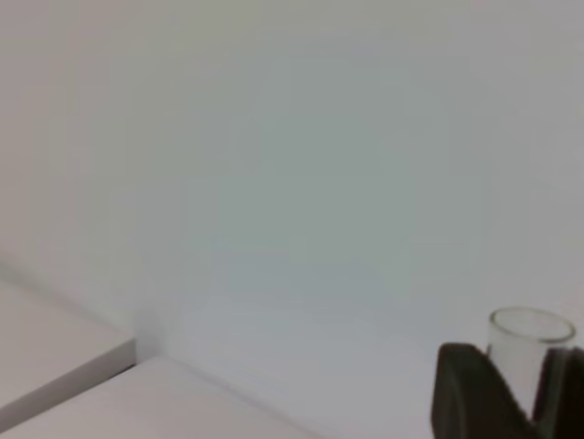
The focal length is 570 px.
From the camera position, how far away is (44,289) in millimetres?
689

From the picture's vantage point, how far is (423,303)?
1.308 feet

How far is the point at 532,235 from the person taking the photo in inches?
13.60

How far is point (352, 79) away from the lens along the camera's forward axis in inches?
15.08

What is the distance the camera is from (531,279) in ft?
1.151

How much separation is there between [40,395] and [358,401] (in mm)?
302

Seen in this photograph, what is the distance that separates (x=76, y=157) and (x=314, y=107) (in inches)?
11.88

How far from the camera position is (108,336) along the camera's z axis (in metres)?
0.625

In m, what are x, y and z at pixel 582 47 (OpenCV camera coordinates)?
(0.153, -0.090, 0.308)

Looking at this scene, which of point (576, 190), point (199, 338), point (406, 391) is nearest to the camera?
point (576, 190)

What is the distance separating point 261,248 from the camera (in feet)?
1.569

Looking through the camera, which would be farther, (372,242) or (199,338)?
(199,338)

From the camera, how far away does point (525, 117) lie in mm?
332

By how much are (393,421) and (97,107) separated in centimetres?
38.7

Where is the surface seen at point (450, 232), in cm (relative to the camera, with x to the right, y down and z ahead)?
(10.3, 0.8, 37.4)

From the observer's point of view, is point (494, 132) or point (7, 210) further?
point (7, 210)

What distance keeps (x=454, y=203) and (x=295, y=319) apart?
0.175 m

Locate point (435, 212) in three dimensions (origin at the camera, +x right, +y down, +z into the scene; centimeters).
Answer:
(9.4, -0.5, 37.7)

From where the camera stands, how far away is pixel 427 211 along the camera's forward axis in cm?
38.0

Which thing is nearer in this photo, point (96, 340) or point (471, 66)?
point (471, 66)

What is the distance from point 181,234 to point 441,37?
29.7cm

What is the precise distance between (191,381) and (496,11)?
1.401 ft

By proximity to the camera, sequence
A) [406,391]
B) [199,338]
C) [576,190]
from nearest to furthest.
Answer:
[576,190], [406,391], [199,338]
